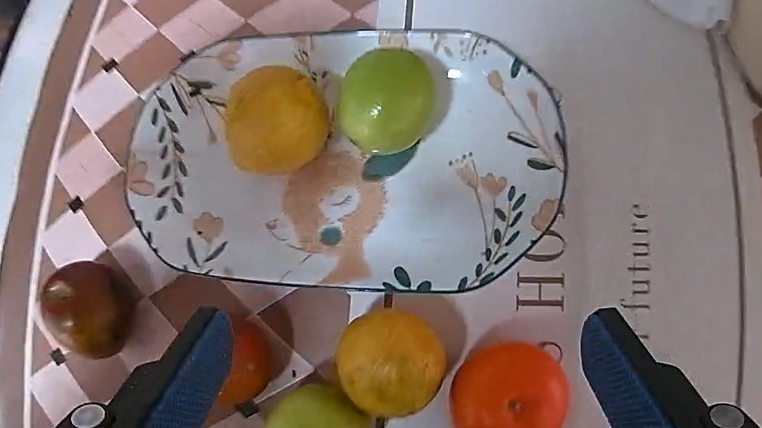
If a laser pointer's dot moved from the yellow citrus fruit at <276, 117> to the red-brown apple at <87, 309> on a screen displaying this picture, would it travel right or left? left
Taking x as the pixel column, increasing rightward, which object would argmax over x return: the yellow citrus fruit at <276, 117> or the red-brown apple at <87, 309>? the yellow citrus fruit
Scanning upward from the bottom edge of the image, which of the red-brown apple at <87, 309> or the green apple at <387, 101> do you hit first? the red-brown apple
